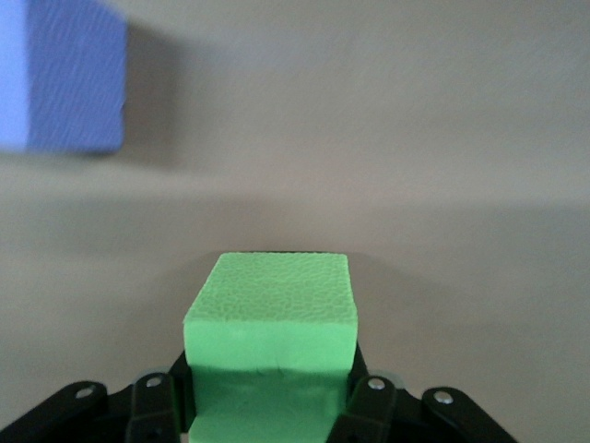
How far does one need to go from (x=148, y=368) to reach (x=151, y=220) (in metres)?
0.085

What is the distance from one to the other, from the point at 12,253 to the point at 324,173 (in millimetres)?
166

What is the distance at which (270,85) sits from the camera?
0.162 m

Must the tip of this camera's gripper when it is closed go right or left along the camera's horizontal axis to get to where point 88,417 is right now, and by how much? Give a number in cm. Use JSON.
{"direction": "left", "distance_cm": 4.9}

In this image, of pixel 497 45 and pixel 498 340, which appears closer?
pixel 497 45

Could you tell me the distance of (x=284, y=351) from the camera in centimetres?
11.7

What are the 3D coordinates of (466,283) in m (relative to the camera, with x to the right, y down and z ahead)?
(0.086, 0.030, 0.181)

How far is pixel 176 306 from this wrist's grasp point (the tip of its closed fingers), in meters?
0.062

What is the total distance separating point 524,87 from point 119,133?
0.185 m

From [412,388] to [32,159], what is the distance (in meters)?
0.228

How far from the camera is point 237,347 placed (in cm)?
11.6

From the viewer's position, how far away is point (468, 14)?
15.3 cm

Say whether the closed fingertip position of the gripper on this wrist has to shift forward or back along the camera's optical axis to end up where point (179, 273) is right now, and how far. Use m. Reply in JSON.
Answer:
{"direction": "forward", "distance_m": 0.019}

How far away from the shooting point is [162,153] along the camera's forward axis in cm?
17.0

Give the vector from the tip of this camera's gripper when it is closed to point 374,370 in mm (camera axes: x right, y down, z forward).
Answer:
(52, 16, 28)

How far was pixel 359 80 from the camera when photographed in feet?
0.526

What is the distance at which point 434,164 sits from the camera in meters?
0.168

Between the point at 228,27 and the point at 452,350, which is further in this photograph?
the point at 452,350

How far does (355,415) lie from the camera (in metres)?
0.092

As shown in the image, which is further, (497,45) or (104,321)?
(104,321)

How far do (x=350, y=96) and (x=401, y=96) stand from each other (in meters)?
0.023

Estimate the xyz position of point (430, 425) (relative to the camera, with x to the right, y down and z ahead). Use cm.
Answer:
(3.8, 5.8, 10.2)

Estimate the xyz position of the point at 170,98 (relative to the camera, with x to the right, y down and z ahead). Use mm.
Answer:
(-59, -59, 164)

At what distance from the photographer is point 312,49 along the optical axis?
15.8 centimetres
